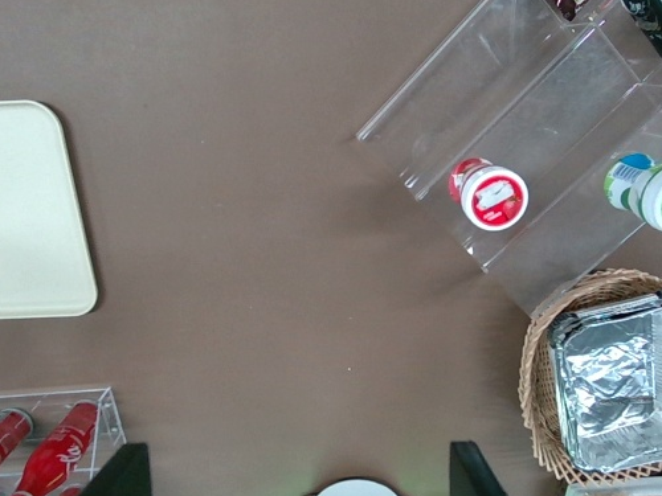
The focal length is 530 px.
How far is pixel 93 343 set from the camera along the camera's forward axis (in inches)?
26.48

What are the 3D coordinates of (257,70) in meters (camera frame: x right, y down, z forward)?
(-0.079, -0.191, 0.573)

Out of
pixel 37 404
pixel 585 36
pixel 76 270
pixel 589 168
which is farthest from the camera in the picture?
pixel 37 404

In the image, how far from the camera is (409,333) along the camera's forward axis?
0.666 meters

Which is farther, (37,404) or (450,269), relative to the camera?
(37,404)

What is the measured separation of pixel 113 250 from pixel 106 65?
208mm

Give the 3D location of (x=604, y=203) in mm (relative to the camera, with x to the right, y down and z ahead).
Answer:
(282, -46, 543)

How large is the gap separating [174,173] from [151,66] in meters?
0.114

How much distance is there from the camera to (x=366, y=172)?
0.605 m

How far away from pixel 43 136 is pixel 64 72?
0.075 metres

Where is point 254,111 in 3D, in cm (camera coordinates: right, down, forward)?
(-8.4, -15.0, 58.5)

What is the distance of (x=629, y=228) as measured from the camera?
0.530 metres

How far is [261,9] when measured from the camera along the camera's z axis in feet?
1.823

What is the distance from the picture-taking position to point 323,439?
0.715 meters

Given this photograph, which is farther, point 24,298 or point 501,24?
point 24,298

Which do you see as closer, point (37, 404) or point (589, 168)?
point (589, 168)

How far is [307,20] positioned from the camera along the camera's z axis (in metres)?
0.558

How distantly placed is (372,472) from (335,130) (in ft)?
1.560

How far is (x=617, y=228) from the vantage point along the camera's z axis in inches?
21.20

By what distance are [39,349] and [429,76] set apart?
58.6cm

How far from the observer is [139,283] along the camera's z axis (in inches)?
25.42

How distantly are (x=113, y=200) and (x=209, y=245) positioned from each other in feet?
0.394

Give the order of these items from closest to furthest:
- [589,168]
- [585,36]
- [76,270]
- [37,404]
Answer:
[585,36], [589,168], [76,270], [37,404]
